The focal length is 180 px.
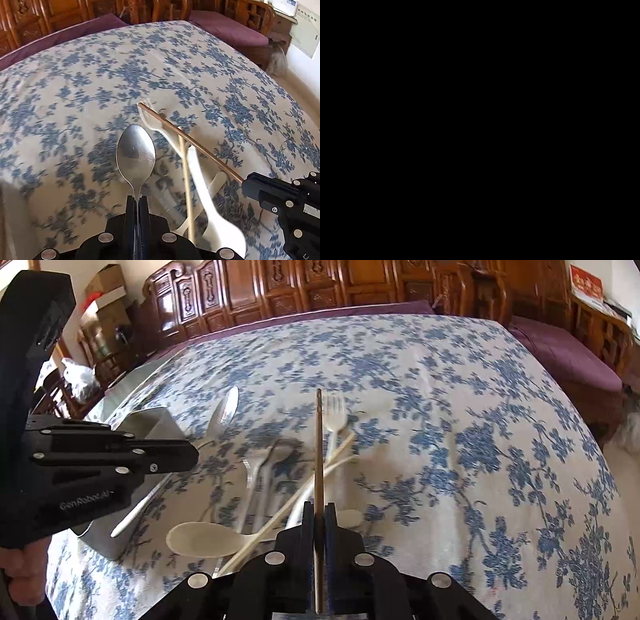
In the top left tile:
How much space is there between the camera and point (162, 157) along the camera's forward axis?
23.3cm

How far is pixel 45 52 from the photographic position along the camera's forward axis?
43.7 cm

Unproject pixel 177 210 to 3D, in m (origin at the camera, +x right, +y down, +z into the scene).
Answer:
(0.021, 0.088, 0.190)

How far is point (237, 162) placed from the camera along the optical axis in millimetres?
236

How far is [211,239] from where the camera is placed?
0.549ft

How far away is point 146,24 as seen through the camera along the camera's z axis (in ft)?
1.834

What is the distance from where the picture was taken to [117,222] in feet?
0.282

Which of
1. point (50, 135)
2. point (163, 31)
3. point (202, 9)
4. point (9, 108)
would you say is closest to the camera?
point (50, 135)

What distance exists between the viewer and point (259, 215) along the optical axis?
18.8cm

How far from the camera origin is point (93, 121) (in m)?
0.265

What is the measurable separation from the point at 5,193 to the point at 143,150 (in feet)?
0.505

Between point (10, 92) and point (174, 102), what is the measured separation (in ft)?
1.223

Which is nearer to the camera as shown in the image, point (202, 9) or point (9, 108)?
point (9, 108)

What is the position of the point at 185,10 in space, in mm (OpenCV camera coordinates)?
(125, -508, 653)

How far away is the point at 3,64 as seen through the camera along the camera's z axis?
0.668 metres

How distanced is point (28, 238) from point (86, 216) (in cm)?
7.4

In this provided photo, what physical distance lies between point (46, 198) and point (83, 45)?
0.424 meters

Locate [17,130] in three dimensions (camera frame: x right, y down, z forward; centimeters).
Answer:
(-24.4, -0.9, 25.0)

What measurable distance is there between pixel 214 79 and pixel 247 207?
25.3cm

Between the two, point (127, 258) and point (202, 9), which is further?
point (202, 9)

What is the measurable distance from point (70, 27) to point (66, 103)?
91.5 cm

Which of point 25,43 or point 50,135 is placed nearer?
point 50,135

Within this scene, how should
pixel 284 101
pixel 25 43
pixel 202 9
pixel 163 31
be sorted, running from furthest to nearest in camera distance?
pixel 202 9
pixel 25 43
pixel 163 31
pixel 284 101
